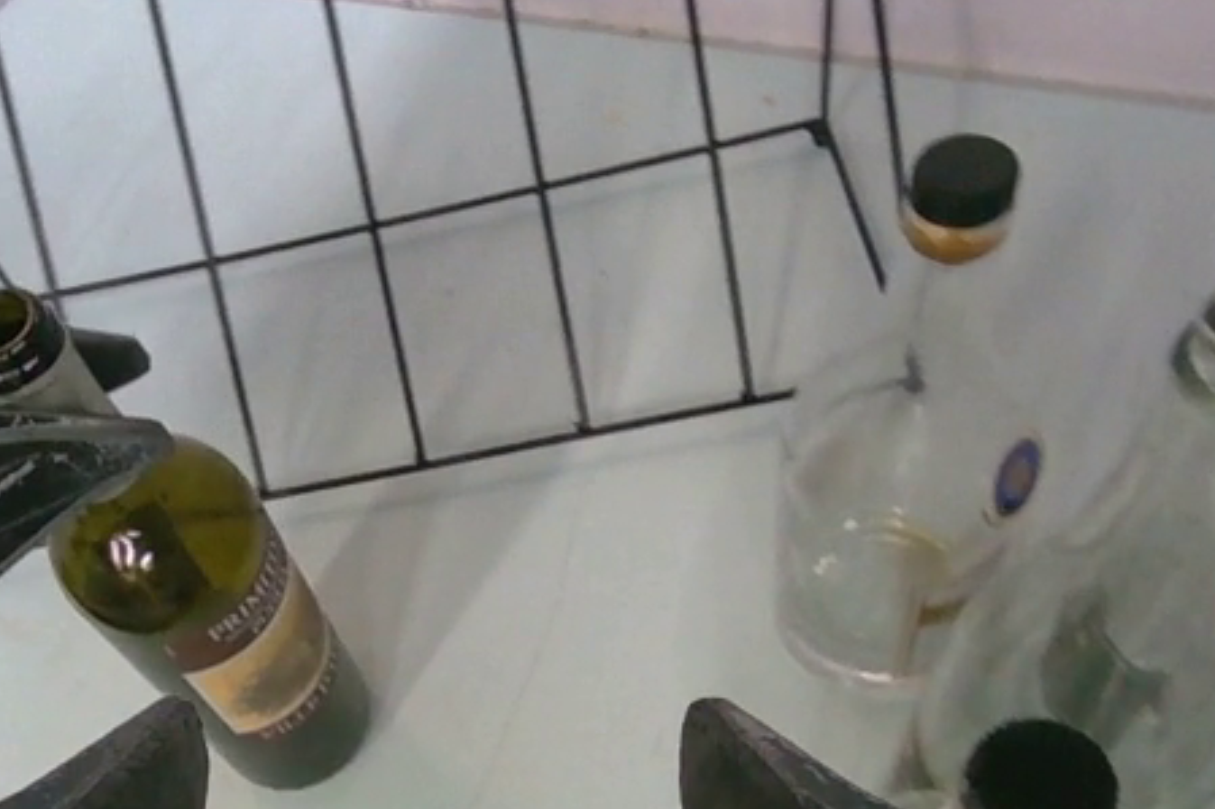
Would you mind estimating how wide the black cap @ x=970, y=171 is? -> ~26 mm
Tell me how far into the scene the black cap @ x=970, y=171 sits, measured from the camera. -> ~318 mm
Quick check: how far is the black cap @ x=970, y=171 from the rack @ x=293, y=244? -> ~485 mm
